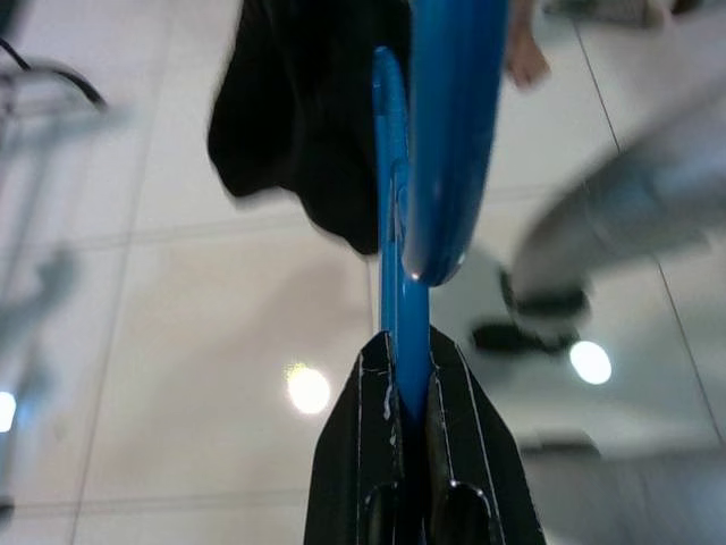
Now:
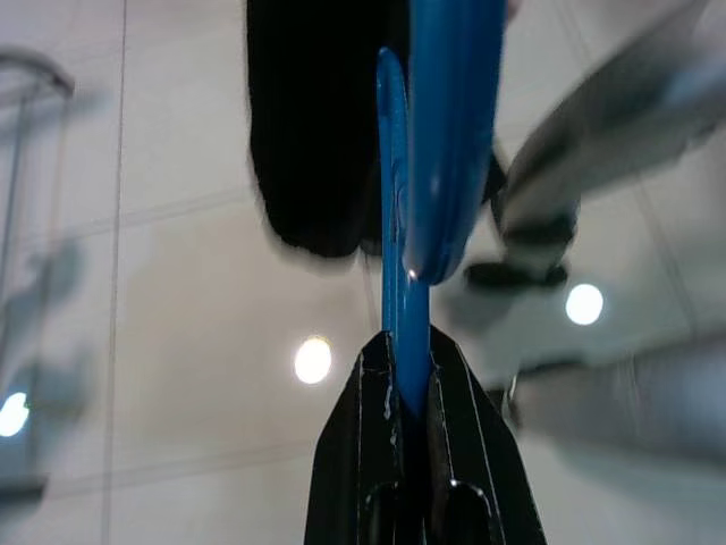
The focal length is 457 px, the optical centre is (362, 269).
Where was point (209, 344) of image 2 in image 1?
[202, 374]
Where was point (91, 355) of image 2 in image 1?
[82, 372]
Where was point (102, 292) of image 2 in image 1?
[103, 308]
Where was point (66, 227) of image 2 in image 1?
[77, 239]
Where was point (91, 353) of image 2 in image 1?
[82, 369]
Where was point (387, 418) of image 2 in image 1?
on the gripper
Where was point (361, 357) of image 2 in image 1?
on the gripper
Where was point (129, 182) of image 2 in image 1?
[146, 200]
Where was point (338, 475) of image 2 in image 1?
on the gripper
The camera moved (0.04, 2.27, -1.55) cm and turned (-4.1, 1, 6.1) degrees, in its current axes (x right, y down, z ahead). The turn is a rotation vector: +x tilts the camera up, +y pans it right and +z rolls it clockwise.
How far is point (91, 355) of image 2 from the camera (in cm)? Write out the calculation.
Match in image 1: (82, 372)
Lens distortion: small
Corrected for the turn = (82, 372) rotated by (4.1, -1, -6.1) degrees = (86, 368)
Disparity in y = 368 − 355 = 13 px
Pixels from centre = 368 − 269 = 99 px
Depth = (focal length × move down − pixels from centre × move ahead) / disparity = (457 × 2.27 − 99 × (-1.55)) / 13 = (1037.39 − (-153.45)) / 13 = 1190.84 / 13 = 91.6 cm
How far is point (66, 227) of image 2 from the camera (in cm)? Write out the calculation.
Match in image 1: (77, 239)
Lens distortion: small
Corrected for the turn = (77, 239) rotated by (4.1, -1, -6.1) degrees = (61, 237)
Disparity in y = 237 − 227 = 10 px
Pixels from centre = 237 − 269 = -32 px
Depth = (focal length × move down − pixels from centre × move ahead) / disparity = (457 × 2.27 − (-32) × (-1.55)) / 10 = (1037.39 − 49.6) / 10 = 987.79 / 10 = 98.8 cm
